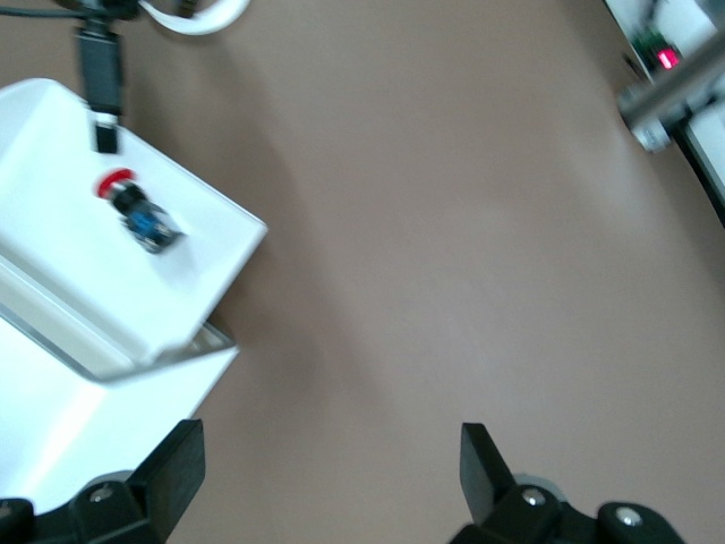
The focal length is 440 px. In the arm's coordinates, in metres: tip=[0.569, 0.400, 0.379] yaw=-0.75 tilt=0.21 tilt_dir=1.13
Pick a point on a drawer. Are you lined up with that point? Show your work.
Drawer: at (193, 272)
Spot straight below the gripper: (374, 348)
Gap right in the picture ~ -0.166 m
Gap up in the picture ~ 0.083 m
Picture right, in the arm's axes = (cos(yaw), sin(yaw)) = (cos(-0.75), sin(-0.75)) = (0.732, -0.682)
Picture up, in the arm's axes = (-sin(yaw), cos(yaw)) = (0.682, 0.732)
Move = gap right * picture right + gap up * picture up = -0.166 * (0.732, -0.682) + 0.083 * (0.682, 0.732) = (-0.065, 0.174) m
New position = tip + move = (0.569, 0.400) + (-0.065, 0.174) = (0.504, 0.574) m
Length of the move = sqrt((-0.065)**2 + 0.174**2) = 0.186 m
Lined up (within 0.02 m)? 0.186 >= 0.02, so no
